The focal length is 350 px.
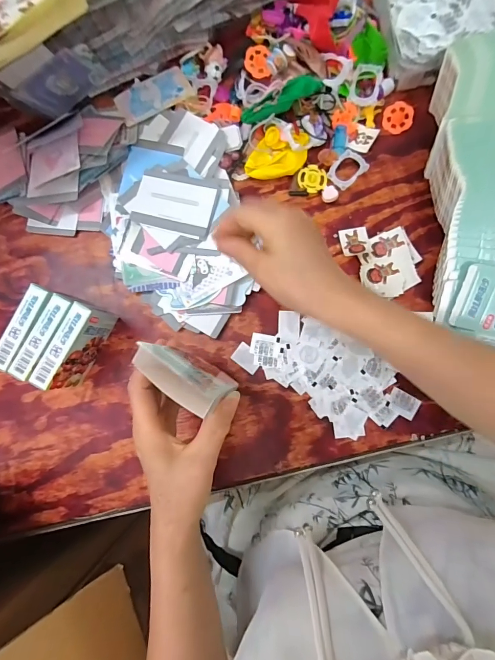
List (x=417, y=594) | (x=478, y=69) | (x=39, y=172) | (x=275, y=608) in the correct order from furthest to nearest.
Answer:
(x=39, y=172) → (x=478, y=69) → (x=275, y=608) → (x=417, y=594)

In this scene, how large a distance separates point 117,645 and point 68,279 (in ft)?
1.238

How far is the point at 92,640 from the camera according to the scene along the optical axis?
312 mm

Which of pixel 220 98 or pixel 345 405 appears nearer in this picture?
pixel 345 405

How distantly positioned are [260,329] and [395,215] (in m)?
0.198

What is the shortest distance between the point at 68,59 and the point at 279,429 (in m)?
0.451

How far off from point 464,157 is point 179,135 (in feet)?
0.974

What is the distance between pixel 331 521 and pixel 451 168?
364 millimetres

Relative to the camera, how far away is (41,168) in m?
0.402

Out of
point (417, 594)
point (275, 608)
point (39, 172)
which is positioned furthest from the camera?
point (39, 172)

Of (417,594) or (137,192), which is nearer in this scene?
(417,594)

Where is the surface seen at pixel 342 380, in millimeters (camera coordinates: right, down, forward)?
(103, 55, 383)

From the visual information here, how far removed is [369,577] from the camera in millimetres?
240

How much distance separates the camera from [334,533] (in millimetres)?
355

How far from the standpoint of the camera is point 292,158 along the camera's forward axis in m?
0.396

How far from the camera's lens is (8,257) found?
436 mm

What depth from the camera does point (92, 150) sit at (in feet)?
1.299

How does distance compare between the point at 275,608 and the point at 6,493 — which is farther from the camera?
the point at 6,493

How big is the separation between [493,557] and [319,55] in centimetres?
46.3

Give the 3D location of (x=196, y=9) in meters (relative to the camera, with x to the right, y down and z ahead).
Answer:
(-0.056, -0.346, 0.382)

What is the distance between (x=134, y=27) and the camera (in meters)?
0.370

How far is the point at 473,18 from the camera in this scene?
1.226ft

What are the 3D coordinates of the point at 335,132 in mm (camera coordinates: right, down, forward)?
(101, -225, 403)
